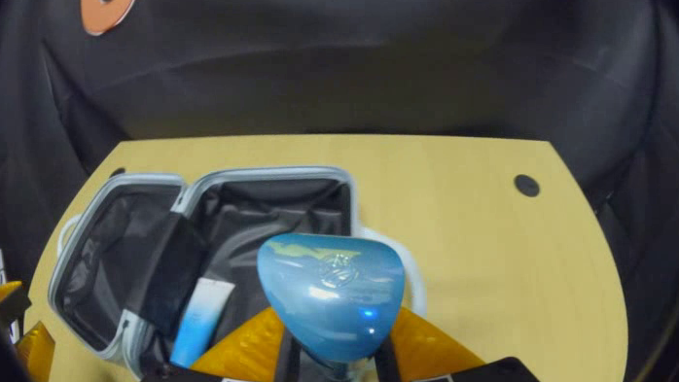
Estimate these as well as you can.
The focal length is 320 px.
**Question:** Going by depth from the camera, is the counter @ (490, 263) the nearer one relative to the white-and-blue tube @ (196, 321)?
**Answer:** no

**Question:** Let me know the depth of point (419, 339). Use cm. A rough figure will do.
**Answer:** 9 cm

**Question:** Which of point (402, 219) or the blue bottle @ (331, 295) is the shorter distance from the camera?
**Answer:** the blue bottle @ (331, 295)

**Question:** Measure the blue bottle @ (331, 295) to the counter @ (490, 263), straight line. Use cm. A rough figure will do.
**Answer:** 36 cm

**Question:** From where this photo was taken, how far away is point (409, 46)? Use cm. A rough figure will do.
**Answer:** 53 cm

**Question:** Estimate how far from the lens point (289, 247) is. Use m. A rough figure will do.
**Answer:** 0.10 m

